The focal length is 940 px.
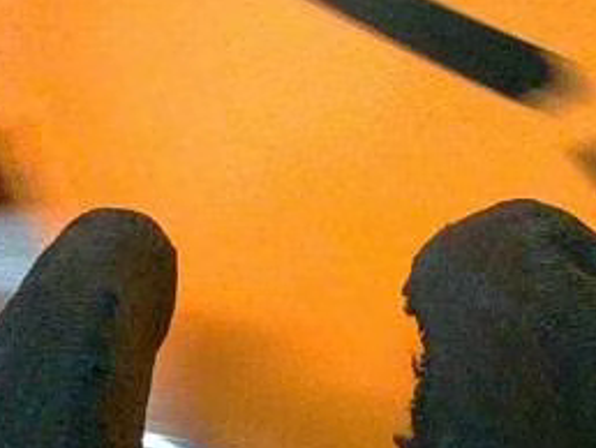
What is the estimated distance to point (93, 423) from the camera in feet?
0.218

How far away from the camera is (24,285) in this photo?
8.2cm

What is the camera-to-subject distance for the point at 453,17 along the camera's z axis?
187 millimetres

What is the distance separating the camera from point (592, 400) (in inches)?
2.71

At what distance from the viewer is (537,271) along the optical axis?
0.083m

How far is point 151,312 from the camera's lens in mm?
89

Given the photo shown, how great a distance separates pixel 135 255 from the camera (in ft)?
0.295
